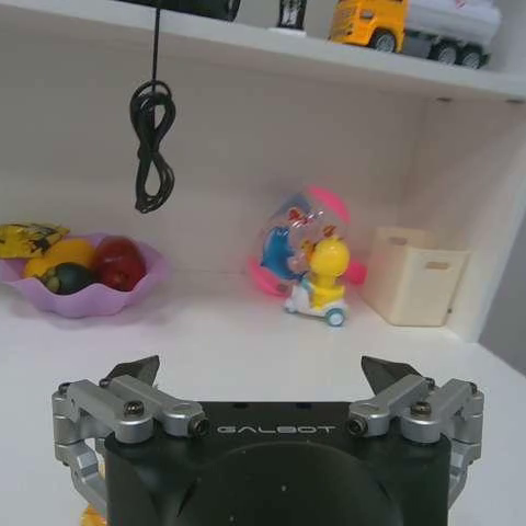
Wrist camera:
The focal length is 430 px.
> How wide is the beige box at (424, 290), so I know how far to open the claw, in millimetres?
Somewhere near 135 mm.
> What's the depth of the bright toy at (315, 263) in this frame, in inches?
That's 22.7 in.
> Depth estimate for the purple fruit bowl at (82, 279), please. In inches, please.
I'd say 20.2 in.
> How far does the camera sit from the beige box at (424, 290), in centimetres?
Somewhere near 59.0 cm.
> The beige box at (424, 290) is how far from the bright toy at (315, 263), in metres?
About 0.160 m, straight-line.
